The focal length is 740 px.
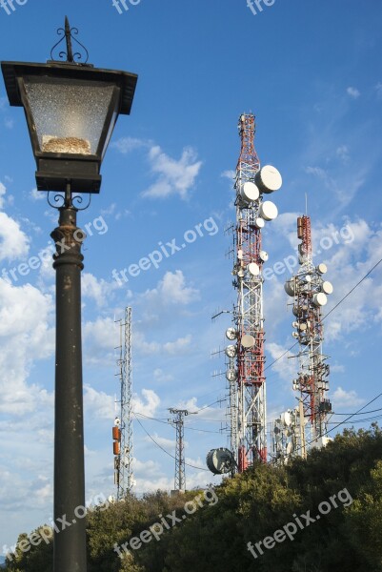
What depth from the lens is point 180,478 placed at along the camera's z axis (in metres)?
56.0

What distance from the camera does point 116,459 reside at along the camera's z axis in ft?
136

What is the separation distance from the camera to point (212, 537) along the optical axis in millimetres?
21172

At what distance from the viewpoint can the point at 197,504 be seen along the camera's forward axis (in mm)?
24969

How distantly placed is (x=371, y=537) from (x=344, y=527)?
1091 mm

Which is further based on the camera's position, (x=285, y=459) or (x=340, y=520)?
(x=285, y=459)

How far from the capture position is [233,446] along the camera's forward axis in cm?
4134

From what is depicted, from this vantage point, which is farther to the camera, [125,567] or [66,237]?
[125,567]

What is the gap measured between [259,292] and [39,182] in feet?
125

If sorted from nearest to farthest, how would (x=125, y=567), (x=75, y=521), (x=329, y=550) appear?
(x=75, y=521)
(x=329, y=550)
(x=125, y=567)

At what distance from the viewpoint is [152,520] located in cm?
2950

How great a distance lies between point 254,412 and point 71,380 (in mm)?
37262

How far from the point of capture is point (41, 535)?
3506 centimetres

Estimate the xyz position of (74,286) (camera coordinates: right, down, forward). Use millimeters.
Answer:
(-696, 3, 4453)

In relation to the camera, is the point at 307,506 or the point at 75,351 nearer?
the point at 75,351

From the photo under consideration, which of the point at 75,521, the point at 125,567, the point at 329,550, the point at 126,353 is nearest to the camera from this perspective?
the point at 75,521

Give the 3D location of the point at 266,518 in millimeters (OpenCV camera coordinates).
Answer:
(1969, 6068, 19438)

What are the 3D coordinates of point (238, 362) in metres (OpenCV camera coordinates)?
(2.62, 4.22, 40.91)

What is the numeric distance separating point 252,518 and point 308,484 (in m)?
1.79

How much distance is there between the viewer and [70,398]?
4.23 metres

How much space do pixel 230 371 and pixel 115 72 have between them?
3858 centimetres

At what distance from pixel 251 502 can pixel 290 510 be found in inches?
66.2

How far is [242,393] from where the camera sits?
4025cm
